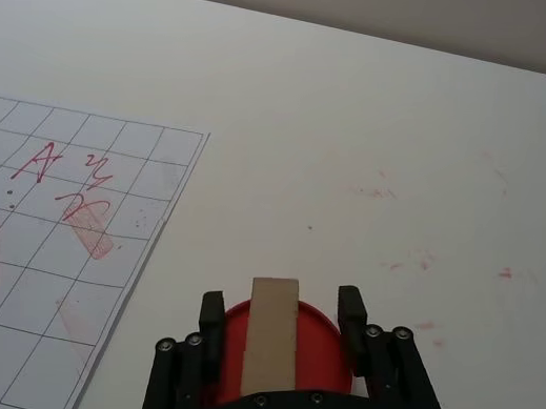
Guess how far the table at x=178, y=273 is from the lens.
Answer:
~21.0cm
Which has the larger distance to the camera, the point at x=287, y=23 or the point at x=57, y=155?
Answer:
The point at x=287, y=23
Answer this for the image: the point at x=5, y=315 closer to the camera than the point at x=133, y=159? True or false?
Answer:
True
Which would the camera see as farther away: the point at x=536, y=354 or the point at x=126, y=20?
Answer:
The point at x=126, y=20
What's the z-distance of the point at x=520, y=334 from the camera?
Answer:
~20.8cm
